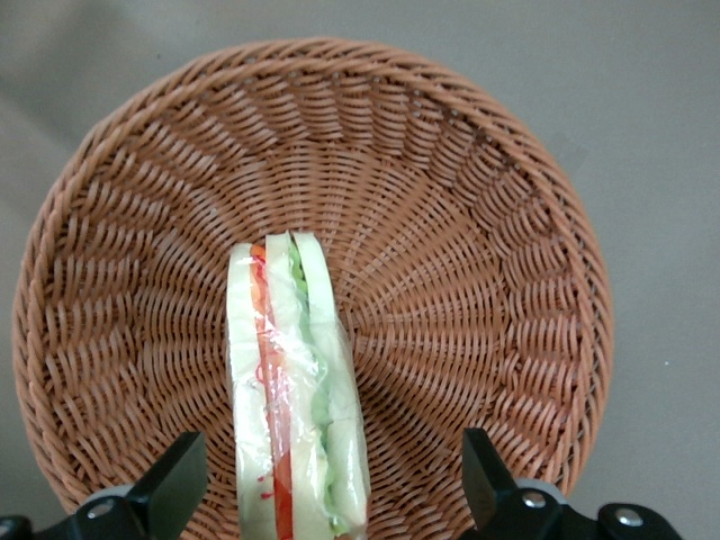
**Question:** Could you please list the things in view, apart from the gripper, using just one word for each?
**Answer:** Basket, sandwich

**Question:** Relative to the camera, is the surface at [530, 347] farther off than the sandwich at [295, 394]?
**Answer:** Yes.

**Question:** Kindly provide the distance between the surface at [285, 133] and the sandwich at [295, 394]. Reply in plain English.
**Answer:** Around 147 mm, point to point.

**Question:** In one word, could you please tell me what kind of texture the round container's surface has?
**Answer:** Woven

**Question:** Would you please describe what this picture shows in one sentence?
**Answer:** A wrapped sandwich with red and green fillings lies in a round wicker basket on a grey surface, with two black gripper fingers at the bottom edge.

